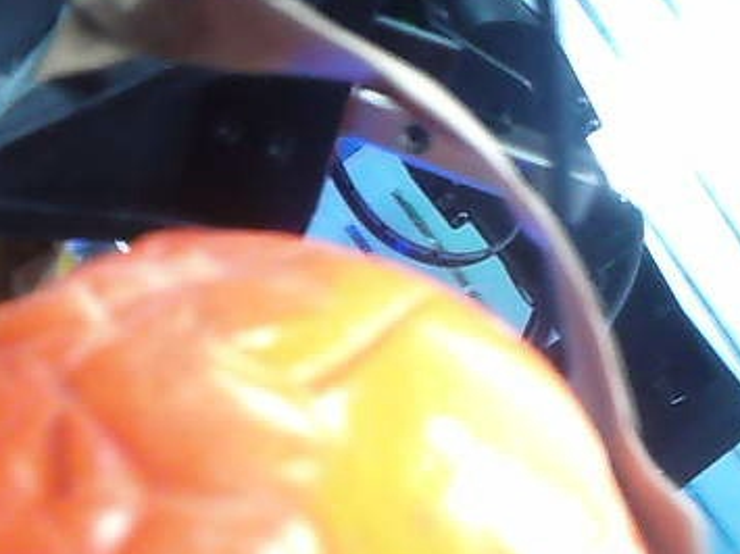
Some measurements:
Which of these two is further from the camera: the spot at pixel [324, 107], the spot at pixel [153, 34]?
The spot at pixel [324, 107]

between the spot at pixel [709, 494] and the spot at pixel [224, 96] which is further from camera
The spot at pixel [709, 494]

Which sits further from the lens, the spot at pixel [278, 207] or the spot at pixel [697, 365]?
The spot at pixel [697, 365]

